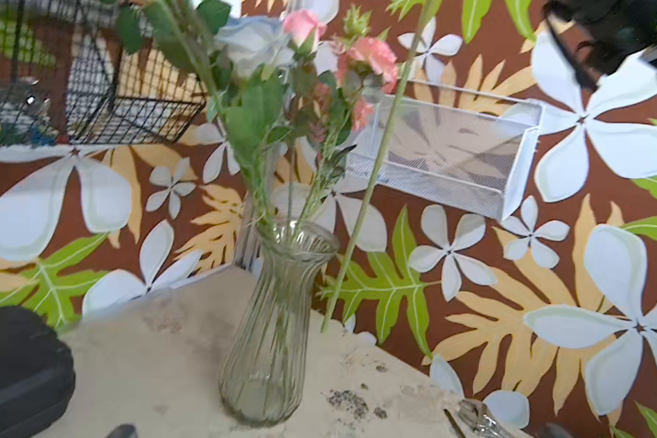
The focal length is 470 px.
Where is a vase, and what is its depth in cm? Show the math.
Position in the image: (264, 363)
Endpoints: (251, 424), (301, 222)
Apparent size = √((301 - 251)² + (424 - 222)²) = 208 px
Physical size ≈ 22.5 cm
Depth = focal length · physical size / apparent size = 470 · 22.5 / 208 = 50.8 cm
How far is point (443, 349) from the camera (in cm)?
78.7
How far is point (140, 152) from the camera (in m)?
0.667
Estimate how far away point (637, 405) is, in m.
0.651
